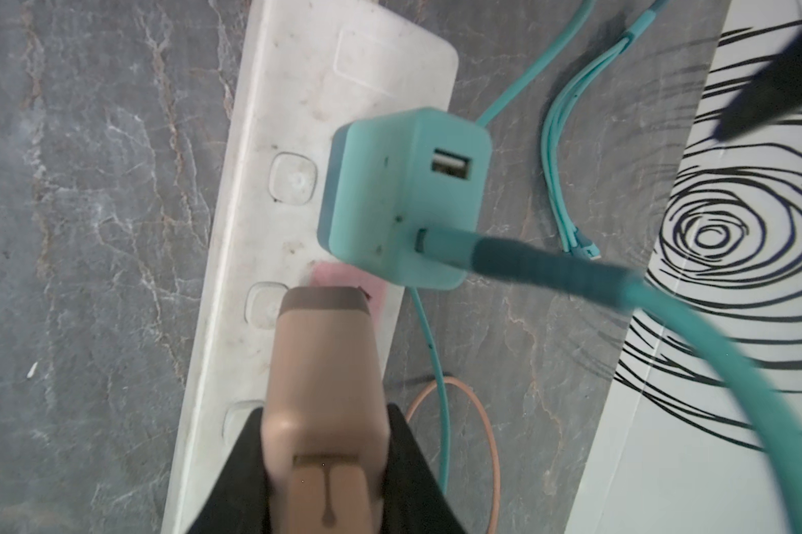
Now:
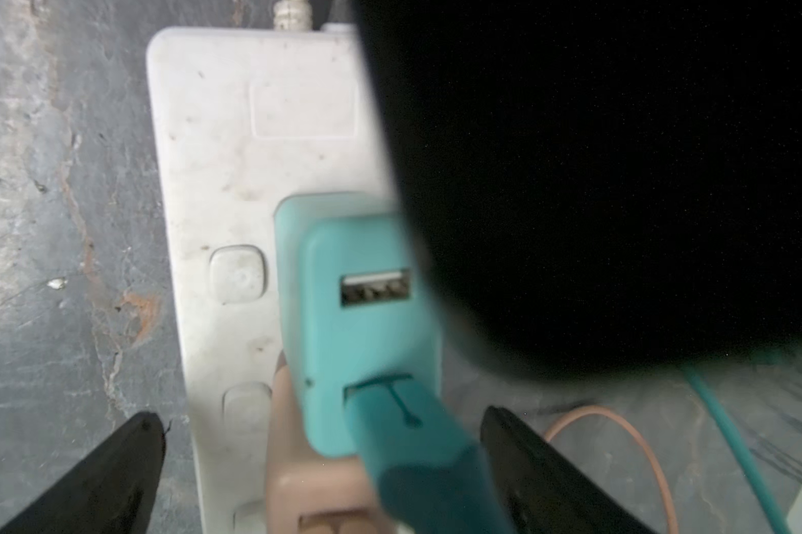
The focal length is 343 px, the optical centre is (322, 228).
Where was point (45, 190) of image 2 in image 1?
out of view
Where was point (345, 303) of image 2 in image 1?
moved
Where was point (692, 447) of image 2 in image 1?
[530, 367]
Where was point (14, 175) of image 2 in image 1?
out of view
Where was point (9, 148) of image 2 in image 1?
out of view
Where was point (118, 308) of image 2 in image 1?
out of view
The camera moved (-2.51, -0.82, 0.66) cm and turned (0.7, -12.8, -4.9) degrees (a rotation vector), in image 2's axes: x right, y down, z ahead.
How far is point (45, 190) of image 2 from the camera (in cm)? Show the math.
Match in image 1: out of view, so can't triangulate
Depth by eye ≈ 11.2 cm
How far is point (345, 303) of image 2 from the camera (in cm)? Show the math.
Match in image 1: it moved, so can't triangulate
Depth by eye ≈ 5.7 cm
